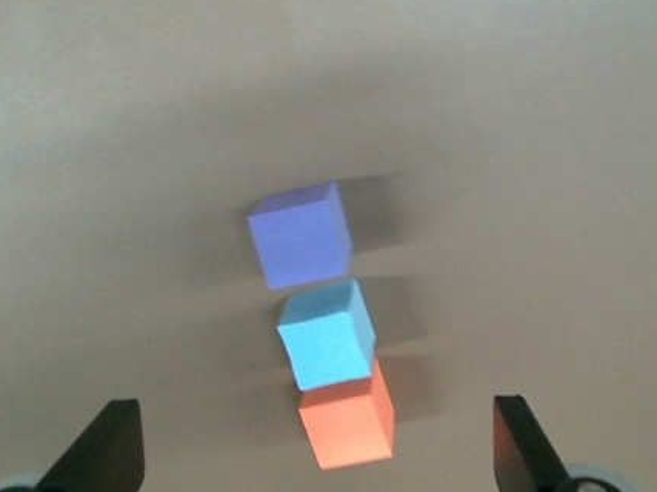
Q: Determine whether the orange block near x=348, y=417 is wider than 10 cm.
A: No.
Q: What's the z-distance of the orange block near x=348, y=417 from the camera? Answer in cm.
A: 48.2
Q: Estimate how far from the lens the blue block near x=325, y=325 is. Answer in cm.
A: 45.8
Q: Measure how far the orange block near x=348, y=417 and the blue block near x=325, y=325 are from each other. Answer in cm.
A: 8.6
